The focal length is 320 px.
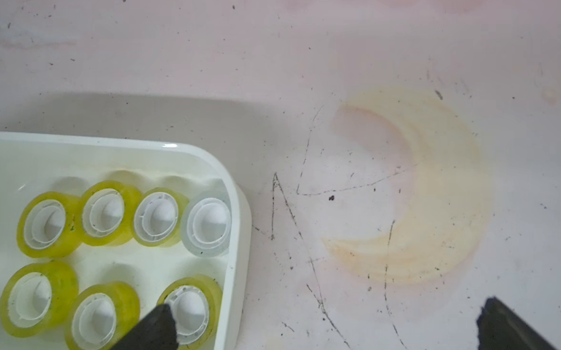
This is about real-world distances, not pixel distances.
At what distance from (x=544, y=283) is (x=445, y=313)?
75mm

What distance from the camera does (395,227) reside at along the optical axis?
248 mm

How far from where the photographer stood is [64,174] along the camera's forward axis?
0.32 metres

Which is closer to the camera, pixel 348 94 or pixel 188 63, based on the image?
pixel 348 94

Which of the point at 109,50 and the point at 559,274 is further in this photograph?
the point at 109,50

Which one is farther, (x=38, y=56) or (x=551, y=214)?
(x=38, y=56)

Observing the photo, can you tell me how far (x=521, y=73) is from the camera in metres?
0.24

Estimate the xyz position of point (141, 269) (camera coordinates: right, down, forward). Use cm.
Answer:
(-11.0, 6.9, 29.0)

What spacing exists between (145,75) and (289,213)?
190 millimetres

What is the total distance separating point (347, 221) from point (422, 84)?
0.13m

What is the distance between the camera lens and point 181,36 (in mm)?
322

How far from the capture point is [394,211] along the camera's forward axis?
0.822ft

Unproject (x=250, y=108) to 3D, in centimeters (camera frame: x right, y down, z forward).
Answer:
(-2.5, -5.7, 29.3)

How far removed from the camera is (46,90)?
344 mm

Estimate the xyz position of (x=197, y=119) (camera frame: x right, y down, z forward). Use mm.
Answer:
(-73, -49, 303)

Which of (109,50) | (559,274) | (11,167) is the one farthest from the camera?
(109,50)

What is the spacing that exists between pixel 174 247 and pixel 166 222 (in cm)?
2.1

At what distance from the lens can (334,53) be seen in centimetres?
28.4

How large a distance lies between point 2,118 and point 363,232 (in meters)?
0.36

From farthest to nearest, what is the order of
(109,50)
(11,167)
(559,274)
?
(109,50) > (11,167) > (559,274)

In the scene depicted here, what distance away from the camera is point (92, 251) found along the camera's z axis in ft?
1.00

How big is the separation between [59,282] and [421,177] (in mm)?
297

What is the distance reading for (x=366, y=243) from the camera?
25.1cm
